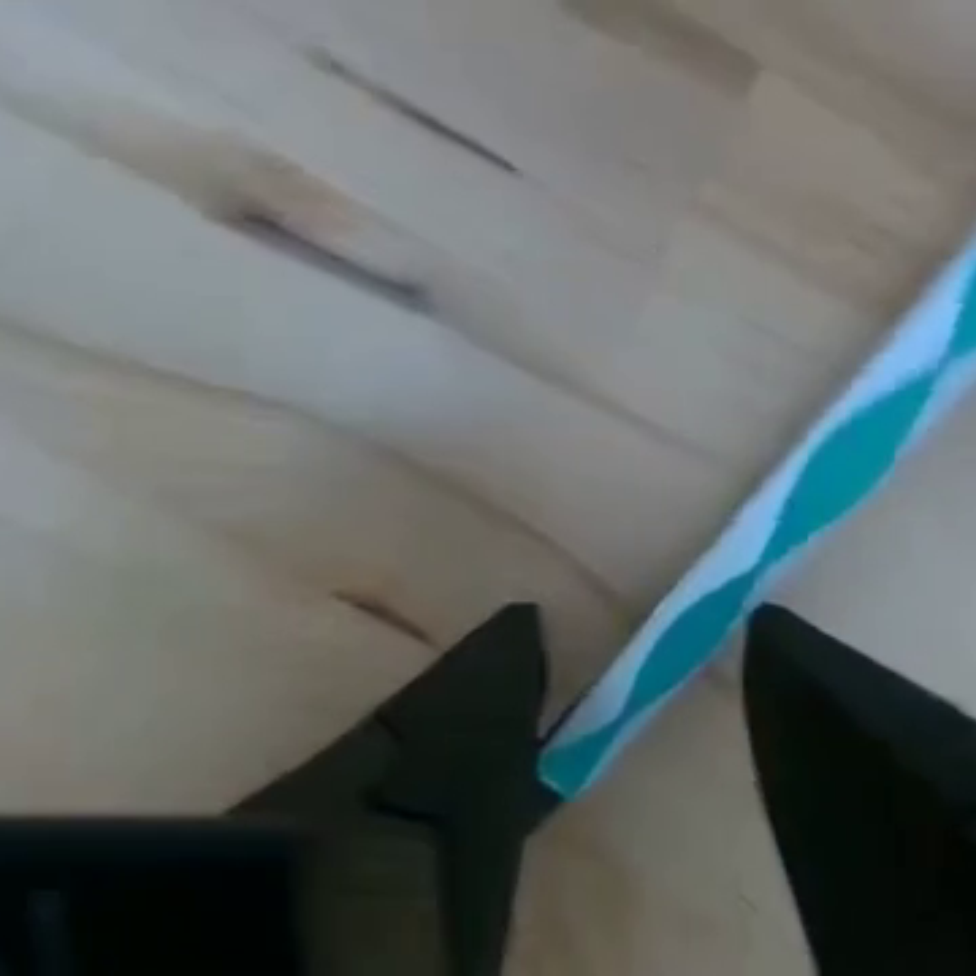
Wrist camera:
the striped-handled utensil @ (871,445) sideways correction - right by 2.6 cm
